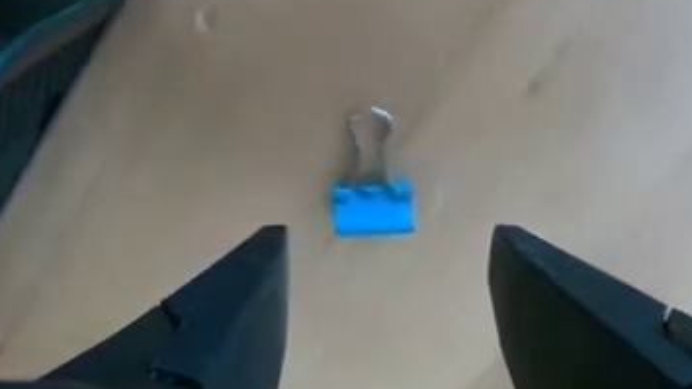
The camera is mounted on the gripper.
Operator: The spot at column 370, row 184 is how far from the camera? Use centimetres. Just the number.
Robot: 13.0
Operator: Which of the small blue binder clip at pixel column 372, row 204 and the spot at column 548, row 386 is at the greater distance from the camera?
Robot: small blue binder clip at pixel column 372, row 204
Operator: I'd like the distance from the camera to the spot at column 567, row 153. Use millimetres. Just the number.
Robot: 129
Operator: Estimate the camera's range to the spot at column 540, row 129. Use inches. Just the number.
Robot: 5.0
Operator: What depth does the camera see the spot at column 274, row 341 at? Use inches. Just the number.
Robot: 3.8
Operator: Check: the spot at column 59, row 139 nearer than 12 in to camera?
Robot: Yep
